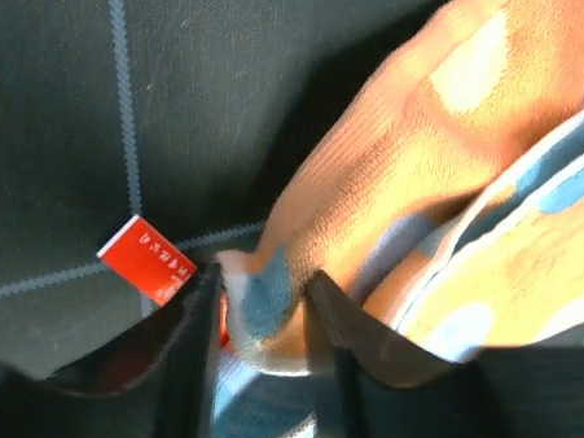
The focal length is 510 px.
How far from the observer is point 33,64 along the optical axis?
109 mm

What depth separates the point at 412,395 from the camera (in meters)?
0.043

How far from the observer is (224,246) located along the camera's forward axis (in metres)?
0.159

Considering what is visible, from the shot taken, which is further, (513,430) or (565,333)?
(565,333)

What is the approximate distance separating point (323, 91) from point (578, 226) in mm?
139

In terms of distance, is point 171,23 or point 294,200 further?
point 294,200

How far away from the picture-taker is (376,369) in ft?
0.248

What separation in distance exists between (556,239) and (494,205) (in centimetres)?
6.0

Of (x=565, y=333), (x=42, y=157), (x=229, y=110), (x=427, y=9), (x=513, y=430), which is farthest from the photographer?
(x=565, y=333)

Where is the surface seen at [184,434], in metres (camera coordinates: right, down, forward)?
(-0.016, 0.032, 0.074)

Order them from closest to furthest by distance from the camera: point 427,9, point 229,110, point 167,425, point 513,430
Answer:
point 513,430 → point 167,425 → point 229,110 → point 427,9

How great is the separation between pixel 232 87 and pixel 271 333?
0.068 m

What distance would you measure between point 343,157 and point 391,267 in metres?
0.047

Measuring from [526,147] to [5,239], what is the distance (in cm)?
17.2

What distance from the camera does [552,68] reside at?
18.4cm

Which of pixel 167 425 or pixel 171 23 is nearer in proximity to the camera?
pixel 167 425

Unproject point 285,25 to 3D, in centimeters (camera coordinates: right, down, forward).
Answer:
(-0.2, -5.3, 13.9)

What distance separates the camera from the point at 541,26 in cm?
17.7

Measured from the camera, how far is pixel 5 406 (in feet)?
0.104

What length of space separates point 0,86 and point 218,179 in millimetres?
61

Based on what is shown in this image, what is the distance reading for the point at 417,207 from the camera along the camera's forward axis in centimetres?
16.7

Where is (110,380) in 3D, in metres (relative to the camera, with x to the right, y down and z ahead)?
(-0.026, 0.023, 0.071)

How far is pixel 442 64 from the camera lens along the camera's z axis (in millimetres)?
162
